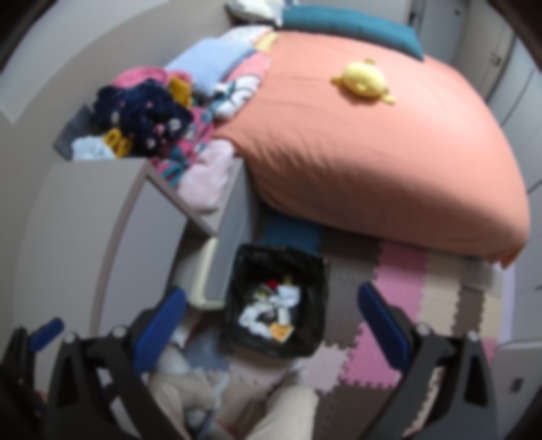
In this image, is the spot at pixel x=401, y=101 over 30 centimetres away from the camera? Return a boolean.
true
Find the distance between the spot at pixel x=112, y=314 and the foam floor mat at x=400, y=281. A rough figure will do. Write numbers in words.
one hundred five centimetres
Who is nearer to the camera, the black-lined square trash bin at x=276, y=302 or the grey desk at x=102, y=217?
the grey desk
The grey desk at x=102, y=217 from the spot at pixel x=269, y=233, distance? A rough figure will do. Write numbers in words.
eighty centimetres
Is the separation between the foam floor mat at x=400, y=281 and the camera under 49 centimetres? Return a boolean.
false
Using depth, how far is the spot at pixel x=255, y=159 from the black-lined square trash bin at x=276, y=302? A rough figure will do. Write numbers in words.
fifty-seven centimetres
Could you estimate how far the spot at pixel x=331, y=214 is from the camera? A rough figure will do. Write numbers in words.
seventy-eight centimetres
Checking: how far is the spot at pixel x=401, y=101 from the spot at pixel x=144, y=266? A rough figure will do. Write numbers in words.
one hundred four centimetres
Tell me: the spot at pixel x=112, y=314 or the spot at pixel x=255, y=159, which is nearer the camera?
the spot at pixel x=112, y=314
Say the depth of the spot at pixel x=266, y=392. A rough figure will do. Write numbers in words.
seventy-one centimetres
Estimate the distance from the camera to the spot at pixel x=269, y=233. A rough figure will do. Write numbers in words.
ninety-eight centimetres
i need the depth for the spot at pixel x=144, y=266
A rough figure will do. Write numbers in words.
twenty-nine centimetres
